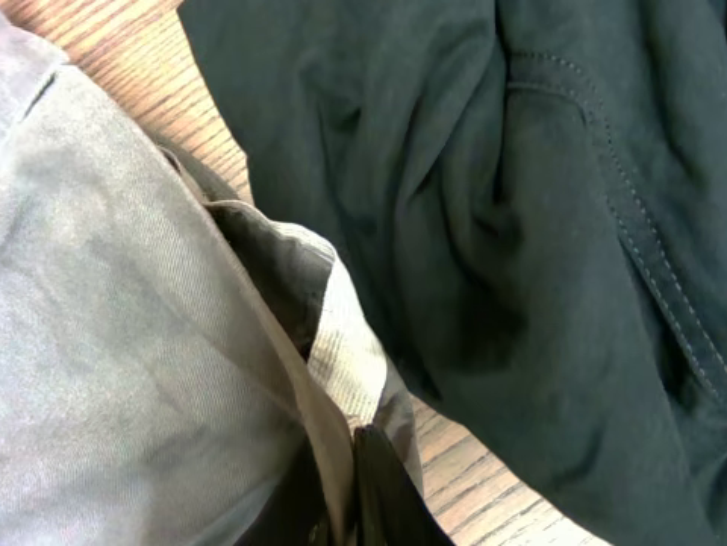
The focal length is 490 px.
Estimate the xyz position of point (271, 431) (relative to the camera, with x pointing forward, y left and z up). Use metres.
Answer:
(0.168, 0.032, -0.055)

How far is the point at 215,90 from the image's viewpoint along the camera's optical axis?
18.3 centimetres

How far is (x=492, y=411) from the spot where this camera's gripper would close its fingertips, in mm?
56

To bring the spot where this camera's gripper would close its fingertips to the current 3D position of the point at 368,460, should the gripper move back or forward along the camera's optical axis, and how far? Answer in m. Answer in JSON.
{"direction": "back", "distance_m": 0.021}

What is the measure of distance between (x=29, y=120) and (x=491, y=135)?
6.87 inches

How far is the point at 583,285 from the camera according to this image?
0.388 ft

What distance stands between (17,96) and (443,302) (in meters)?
0.181

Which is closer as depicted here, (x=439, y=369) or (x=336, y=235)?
(x=439, y=369)

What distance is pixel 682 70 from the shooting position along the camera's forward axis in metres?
0.120

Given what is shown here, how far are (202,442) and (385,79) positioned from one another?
0.454 feet

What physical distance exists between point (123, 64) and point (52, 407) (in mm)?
139

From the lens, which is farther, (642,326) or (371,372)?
(371,372)

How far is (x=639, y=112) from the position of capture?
0.124m

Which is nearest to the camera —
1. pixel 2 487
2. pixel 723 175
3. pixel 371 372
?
pixel 723 175

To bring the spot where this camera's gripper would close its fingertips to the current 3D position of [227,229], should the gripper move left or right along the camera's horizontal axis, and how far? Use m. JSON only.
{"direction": "left", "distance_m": 0.045}

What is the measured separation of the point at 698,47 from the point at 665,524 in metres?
0.127

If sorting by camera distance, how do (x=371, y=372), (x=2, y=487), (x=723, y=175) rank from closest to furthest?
(x=723, y=175)
(x=371, y=372)
(x=2, y=487)

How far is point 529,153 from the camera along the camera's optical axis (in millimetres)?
123

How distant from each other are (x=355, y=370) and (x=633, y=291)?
0.075m

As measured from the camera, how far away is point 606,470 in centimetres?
13.6

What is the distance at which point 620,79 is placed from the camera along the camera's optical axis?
123mm

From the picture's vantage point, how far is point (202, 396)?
0.581 ft

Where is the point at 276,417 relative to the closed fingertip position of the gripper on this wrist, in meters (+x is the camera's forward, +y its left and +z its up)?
(0.073, 0.026, -0.015)

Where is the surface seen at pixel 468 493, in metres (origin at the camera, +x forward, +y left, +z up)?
(0.192, -0.041, -0.085)

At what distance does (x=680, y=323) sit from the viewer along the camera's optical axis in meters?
0.128

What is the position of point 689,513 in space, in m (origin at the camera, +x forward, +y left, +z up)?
(0.140, -0.091, -0.067)

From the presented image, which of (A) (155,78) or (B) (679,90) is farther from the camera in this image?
(A) (155,78)
